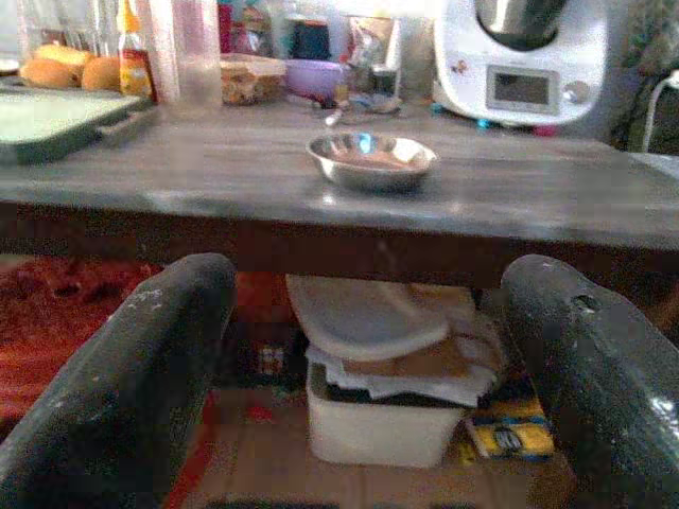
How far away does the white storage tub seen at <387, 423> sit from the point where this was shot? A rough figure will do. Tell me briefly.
That's 818 millimetres.
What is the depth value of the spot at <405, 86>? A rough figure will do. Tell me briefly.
Somewhere near 901 millimetres.
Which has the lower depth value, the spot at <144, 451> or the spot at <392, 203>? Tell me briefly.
Closer: the spot at <144, 451>
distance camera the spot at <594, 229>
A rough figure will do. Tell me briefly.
Looks like 388 millimetres.
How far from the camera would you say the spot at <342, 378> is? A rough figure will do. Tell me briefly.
Close to 793 millimetres.
